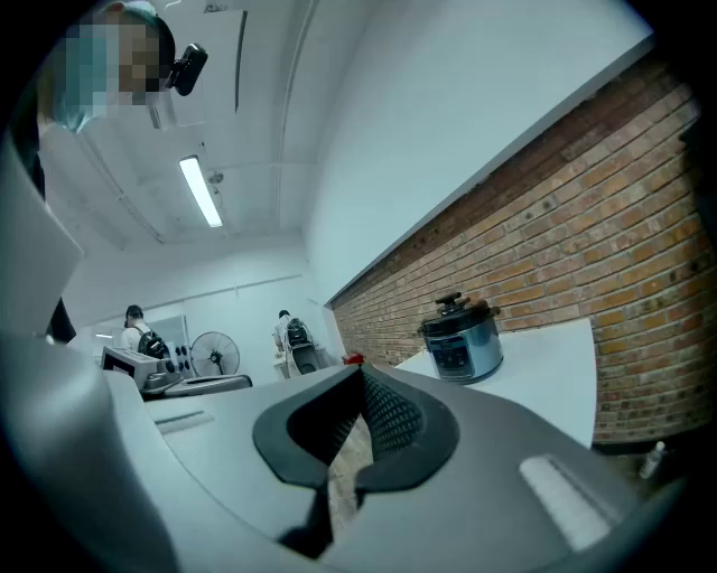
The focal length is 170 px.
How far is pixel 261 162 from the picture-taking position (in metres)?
1.730

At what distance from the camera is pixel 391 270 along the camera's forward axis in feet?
4.403

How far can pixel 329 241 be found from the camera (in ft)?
6.689

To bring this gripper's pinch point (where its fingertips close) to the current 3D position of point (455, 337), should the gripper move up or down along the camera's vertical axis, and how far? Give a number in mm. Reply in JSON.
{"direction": "down", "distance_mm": 104}

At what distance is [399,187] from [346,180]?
71.7cm

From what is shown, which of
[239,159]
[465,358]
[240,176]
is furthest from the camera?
[240,176]

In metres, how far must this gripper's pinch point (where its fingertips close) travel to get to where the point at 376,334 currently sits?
1.729

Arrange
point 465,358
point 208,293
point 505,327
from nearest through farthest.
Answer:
point 465,358 < point 505,327 < point 208,293

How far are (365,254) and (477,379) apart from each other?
1127mm

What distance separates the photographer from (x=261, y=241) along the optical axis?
316.8cm

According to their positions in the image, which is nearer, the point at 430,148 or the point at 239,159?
the point at 430,148

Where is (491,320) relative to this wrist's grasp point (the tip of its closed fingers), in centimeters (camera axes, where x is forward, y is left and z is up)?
(33.5, -41.1, -6.6)

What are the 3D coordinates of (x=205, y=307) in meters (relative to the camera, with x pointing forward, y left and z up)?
(2.378, 2.754, -0.445)

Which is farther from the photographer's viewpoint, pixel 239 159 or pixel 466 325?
pixel 239 159

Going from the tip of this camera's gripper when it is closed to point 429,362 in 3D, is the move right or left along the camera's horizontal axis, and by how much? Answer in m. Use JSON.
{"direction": "right", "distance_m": 0.329}

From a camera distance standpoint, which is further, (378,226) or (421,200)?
(378,226)

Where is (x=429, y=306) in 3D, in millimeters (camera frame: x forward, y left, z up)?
(1051, -450, -155)

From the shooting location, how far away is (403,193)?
0.863 m

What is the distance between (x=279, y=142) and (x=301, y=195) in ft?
3.453

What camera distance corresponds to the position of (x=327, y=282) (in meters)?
2.465

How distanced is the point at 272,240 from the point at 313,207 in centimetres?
139.4

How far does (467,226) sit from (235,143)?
7.905 feet

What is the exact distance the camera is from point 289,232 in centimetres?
345.1

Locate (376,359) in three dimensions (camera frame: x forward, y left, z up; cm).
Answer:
(185.5, -19.1, -90.0)

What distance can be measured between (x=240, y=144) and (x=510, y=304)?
2749mm

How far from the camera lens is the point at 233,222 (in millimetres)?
2591

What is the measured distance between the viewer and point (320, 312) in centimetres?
304.5
